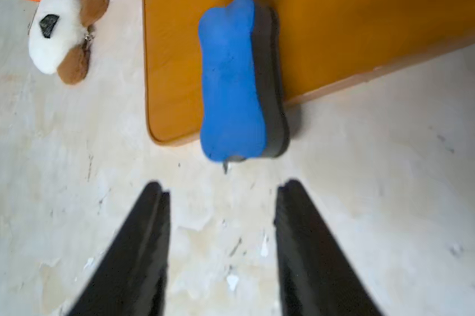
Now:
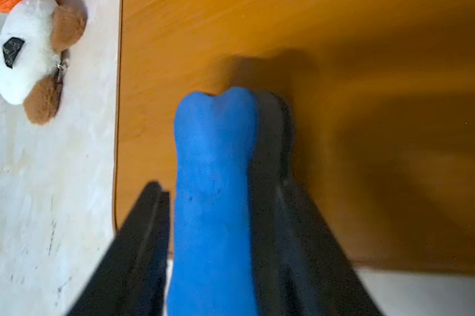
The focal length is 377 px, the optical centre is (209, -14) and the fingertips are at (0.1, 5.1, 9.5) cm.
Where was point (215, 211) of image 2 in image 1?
[230, 70]
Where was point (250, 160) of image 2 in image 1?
[253, 36]
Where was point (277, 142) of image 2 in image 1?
[268, 28]
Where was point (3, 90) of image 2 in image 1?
[39, 60]
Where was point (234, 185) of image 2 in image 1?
[242, 52]
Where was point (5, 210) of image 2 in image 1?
[39, 165]
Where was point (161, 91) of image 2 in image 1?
[181, 29]
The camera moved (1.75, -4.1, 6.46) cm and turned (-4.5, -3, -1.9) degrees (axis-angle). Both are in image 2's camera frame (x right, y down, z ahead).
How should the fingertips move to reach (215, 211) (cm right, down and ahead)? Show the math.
Match in image 1: (230, 70)
Lens distortion: small
Without the rotation = (230, 70) rotated by (4.5, 3, 1.9) degrees = (247, 41)
Disparity in y = 41 - 211 = -170 px
Pixels from centre = 41 - (-14) = 55 px
Depth = (focal length * move down - pixels from centre * move ahead) / disparity = (377 * (-4.1) - 55 * 6.46) / (-170) = (-1545.7 - 355.3) / (-170) = -1901 / (-170) = 11.2 cm
Right of the camera ~ 0.2 cm
Down from the camera ~ 6.3 cm
From the fingertips = (right, down, depth) - fingertips = (0.2, 6.3, 11.2) - (0.1, 5.1, 9.5) = (0.1, 1.2, 1.7) cm
If I closed now, would that point be between the fingertips? no
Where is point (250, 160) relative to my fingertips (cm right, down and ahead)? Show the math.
Match in image 1: (253, 36)
Lens distortion: small
Without the rotation = (253, 36) rotated by (4.5, 3, 1.9) degrees = (272, 8)
Disparity in y = 8 - 160 = -152 px
Pixels from centre = 8 - (-14) = 22 px
Depth = (focal length * move down - pixels from centre * move ahead) / disparity = (377 * (-4.1) - 22 * 6.46) / (-152) = (-1545.7 - 142.12) / (-152) = -1687.82 / (-152) = 11.1 cm
Right of the camera ~ 1.2 cm
Down from the camera ~ 4.8 cm
From the fingertips = (right, down, depth) - fingertips = (1.2, 4.8, 11.1) - (0.1, 5.1, 9.5) = (1.1, -0.3, 1.6) cm
If I closed now, would that point be between the fingertips? no
